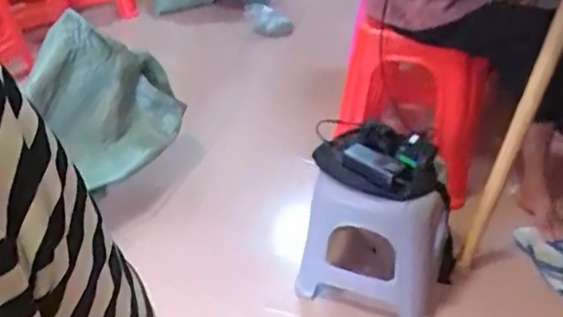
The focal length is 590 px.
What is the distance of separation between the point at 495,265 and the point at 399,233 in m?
0.436

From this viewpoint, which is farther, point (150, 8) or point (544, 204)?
point (150, 8)

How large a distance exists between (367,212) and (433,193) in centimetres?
14.5

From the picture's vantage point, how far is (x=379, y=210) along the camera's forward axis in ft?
3.963

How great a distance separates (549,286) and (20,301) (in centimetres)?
146.0

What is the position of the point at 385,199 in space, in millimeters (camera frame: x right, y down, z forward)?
(212, 84, 1207)

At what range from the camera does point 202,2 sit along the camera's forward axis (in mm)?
2542

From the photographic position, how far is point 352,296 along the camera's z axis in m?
1.351

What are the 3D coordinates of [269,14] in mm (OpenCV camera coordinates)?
(-49, -582, 2389)

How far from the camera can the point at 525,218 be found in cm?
151.0

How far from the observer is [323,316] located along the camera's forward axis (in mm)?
1465

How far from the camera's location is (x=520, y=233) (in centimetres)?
147.7

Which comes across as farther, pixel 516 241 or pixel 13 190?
pixel 516 241

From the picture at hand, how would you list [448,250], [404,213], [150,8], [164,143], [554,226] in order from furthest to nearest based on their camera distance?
[150,8], [164,143], [554,226], [448,250], [404,213]

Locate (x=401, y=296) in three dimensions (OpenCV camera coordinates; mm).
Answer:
(261, 301, 1287)

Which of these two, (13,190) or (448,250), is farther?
(448,250)

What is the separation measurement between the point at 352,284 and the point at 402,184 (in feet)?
0.971

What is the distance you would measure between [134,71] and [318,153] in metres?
0.591

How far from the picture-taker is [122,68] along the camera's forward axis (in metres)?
1.549

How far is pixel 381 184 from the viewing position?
119.6cm

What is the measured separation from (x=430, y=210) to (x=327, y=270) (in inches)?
11.45

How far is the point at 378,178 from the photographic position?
1190 millimetres

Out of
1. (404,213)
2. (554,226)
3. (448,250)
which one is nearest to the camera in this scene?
(404,213)
